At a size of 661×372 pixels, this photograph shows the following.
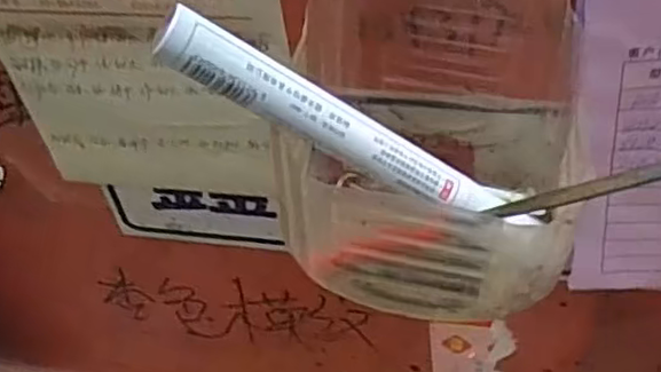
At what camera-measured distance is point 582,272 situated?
0.306 m

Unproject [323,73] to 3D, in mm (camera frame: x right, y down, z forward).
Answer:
(-2, -41, 269)

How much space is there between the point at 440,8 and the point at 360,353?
22.3 cm

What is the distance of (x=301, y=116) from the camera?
0.654 ft

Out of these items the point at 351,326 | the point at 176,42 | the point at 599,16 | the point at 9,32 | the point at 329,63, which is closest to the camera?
the point at 176,42

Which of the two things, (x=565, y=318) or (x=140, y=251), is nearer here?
(x=565, y=318)

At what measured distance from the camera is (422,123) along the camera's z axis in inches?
11.48

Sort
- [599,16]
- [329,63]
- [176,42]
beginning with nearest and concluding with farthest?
[176,42]
[599,16]
[329,63]

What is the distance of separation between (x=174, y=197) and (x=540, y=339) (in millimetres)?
196

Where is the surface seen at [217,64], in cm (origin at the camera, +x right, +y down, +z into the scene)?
(-2.8, -3.0, 18.8)

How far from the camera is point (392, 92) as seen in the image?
0.281m

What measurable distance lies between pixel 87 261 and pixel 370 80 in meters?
0.223

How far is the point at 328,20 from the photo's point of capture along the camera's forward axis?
0.830ft

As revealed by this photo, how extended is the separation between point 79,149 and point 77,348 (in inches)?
7.13

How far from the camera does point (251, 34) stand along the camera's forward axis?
0.284 meters

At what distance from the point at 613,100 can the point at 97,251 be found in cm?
28.1

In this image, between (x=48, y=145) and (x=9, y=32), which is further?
(x=48, y=145)

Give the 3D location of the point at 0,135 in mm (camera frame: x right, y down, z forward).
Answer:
(-156, -24, 364)

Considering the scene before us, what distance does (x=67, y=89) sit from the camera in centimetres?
32.8

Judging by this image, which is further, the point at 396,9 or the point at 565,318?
the point at 565,318

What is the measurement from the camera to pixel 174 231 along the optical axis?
0.378 metres

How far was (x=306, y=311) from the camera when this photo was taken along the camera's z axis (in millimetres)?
399

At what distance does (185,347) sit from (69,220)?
10.8cm
